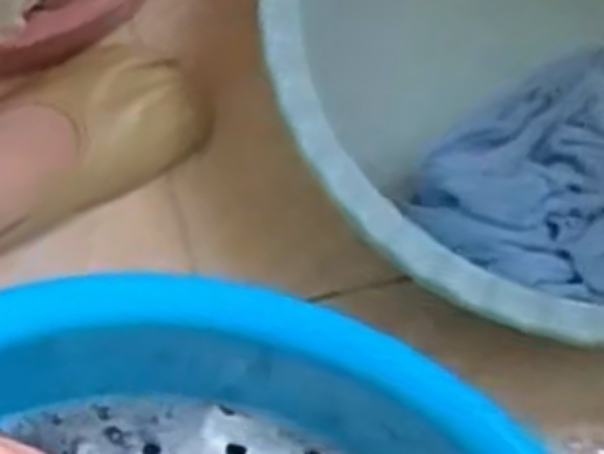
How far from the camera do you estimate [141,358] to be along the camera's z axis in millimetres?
660

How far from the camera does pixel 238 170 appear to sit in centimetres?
79.6

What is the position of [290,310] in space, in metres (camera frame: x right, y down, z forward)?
(-0.005, 0.038, 0.595)

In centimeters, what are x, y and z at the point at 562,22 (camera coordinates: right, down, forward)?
(16.7, -13.1, 83.6)

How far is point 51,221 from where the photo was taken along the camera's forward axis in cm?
77.1

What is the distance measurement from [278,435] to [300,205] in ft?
0.555

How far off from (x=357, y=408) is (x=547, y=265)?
14.8cm

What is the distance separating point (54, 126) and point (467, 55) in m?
0.279

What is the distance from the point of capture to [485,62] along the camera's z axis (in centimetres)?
85.1

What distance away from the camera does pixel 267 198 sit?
78.5 centimetres

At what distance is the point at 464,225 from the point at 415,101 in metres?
0.167

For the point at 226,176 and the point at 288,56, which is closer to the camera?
the point at 288,56

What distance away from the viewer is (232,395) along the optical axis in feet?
2.158

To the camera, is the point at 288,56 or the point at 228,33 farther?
the point at 228,33

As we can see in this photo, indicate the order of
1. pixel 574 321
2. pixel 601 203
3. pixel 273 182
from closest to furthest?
1. pixel 574 321
2. pixel 601 203
3. pixel 273 182

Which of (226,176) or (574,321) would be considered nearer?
(574,321)

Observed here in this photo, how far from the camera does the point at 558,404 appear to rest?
2.507 feet

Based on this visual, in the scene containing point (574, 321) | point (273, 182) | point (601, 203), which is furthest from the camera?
point (273, 182)

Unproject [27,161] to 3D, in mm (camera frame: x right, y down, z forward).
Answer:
(-163, -39, 754)

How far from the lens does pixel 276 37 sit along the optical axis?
68.8 centimetres

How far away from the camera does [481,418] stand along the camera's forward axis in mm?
586

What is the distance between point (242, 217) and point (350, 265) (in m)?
0.072

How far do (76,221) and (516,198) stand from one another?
265mm
